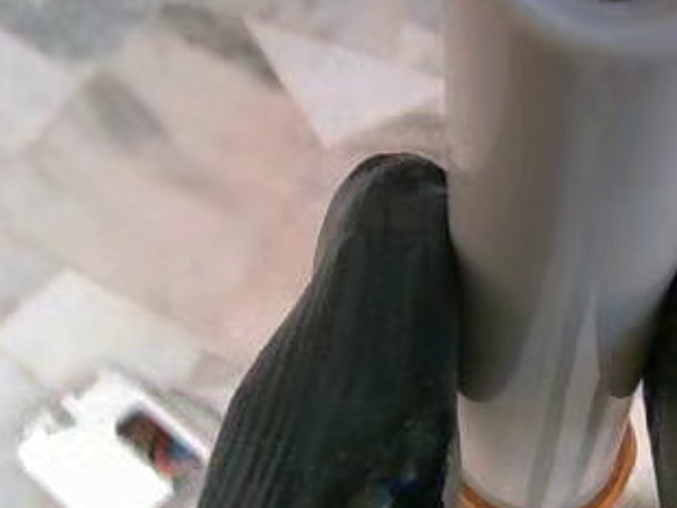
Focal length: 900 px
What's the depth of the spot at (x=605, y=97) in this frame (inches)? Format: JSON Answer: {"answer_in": 2.3}
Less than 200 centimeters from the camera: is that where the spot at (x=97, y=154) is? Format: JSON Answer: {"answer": true}
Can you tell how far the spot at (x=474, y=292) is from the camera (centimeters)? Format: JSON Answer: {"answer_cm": 8.0}
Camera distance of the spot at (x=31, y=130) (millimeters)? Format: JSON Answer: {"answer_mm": 1073}
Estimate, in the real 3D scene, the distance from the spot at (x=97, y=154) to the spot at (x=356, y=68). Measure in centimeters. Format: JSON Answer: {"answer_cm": 32.9}
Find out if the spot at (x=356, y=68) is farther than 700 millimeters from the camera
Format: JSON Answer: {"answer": true}
